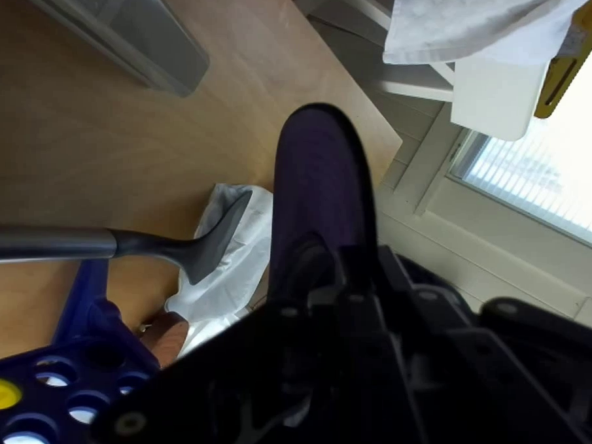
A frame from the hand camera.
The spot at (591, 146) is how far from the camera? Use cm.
~133.4 cm
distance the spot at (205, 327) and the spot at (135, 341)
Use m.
~0.198 m
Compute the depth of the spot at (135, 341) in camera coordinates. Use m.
~0.300 m
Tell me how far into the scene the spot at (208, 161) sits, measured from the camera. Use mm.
~369 mm
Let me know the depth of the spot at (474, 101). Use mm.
~604 mm
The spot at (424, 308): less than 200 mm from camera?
Yes
